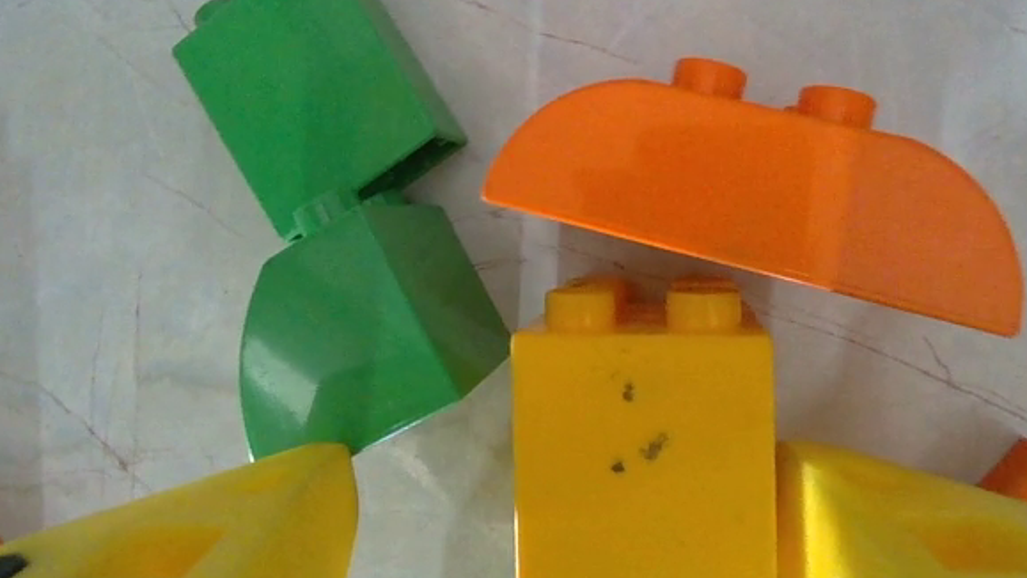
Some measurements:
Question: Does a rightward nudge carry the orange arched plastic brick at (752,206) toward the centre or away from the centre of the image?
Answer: Away from the centre.

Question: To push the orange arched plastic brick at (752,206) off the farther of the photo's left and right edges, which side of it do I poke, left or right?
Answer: Right.

